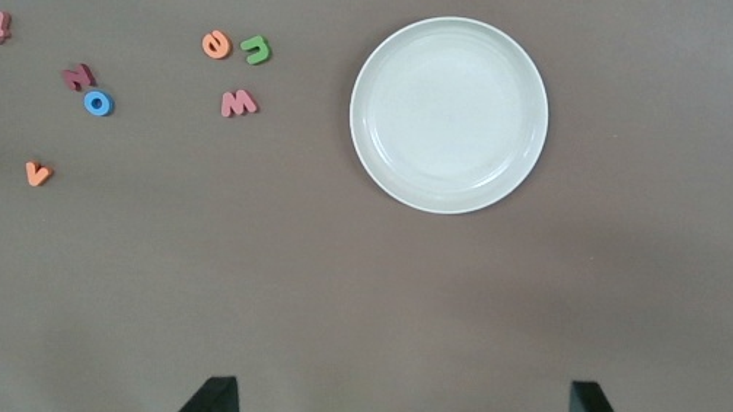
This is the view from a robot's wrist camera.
Side to side, the width of the beige plate at <449, 115> is about 19.9 cm.
Along the camera's viewing axis, the beige plate at <449, 115> is 58.3 cm out.
